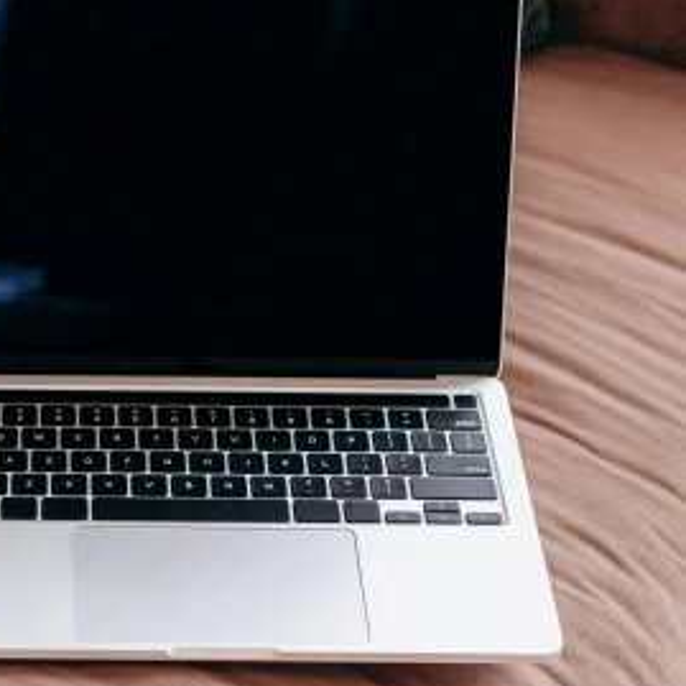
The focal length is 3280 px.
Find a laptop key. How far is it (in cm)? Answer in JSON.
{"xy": [187, 511], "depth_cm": 154.0}
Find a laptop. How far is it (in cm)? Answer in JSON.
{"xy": [207, 322], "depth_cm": 160.4}
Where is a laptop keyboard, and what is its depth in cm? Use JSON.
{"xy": [205, 457], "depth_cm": 156.4}
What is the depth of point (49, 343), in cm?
160.3
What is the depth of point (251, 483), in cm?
155.2
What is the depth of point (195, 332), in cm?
160.4
